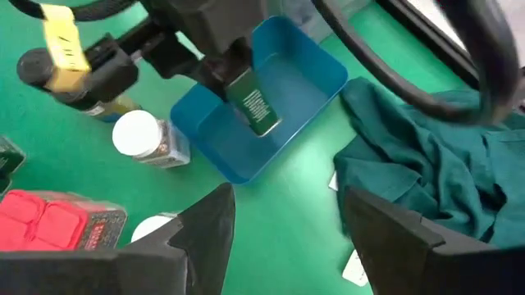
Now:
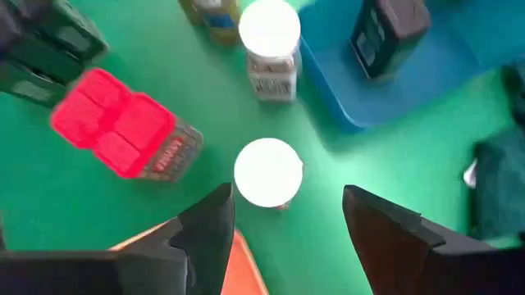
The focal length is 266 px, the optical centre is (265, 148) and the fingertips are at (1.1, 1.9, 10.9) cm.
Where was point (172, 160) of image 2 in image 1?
[99, 241]
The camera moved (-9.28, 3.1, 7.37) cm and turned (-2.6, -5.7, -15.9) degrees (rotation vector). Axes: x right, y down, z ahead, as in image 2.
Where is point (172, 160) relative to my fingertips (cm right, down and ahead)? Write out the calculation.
Same point in image 1: (99, 241)
Lens distortion: small
With the camera's turn undone = (99, 241) rotated by (2.6, 5.7, 15.9) degrees = (119, 181)
Disparity in x = 119 - 172 = -53 px
Pixels from centre = 119 - 265 = -146 px
Depth = (focal length × move right - pixels from centre × move ahead) / disparity = (266 × (-9.28) - (-146) × 7.37) / (-53) = (-2468.48 - (-1076.02)) / (-53) = -1392.46 / (-53) = 26.3 cm
Right of the camera = (x - centre x) × depth / focal length = (172 - 265) × 26.3 / 266 = -9.2 cm
Down from the camera = (y - centre y) × depth / focal length = (160 - 148) × 26.3 / 266 = 1.2 cm
From the fingertips = (right, down, depth) - fingertips = (-9.2, 1.2, 26.3) - (1.1, 1.9, 10.9) = (-10.3, -0.7, 15.4) cm
Is that point where the fingertips would close? no
